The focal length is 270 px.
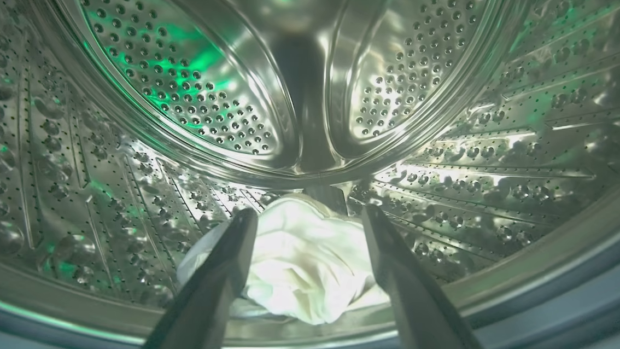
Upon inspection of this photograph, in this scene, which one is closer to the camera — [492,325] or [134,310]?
[492,325]

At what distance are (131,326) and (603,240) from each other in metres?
0.241

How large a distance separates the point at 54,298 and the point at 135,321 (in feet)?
0.151

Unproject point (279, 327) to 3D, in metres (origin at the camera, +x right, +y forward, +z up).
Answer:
(-0.020, 0.178, -0.101)

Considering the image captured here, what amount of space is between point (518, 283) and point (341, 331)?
10.3cm

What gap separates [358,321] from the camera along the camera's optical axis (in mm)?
169

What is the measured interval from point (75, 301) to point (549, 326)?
0.785ft

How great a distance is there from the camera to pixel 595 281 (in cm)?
9.5

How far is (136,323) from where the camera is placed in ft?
0.543

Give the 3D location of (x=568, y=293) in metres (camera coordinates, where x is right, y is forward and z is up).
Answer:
(0.105, 0.101, -0.048)

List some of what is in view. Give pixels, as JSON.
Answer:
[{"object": "white cloth", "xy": [300, 269]}]

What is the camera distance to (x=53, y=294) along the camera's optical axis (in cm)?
14.9

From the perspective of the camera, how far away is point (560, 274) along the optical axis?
0.105 m

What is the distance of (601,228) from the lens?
9.7 centimetres

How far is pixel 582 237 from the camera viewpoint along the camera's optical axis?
0.339 ft

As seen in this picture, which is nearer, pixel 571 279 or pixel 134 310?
pixel 571 279

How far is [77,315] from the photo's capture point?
0.151 metres
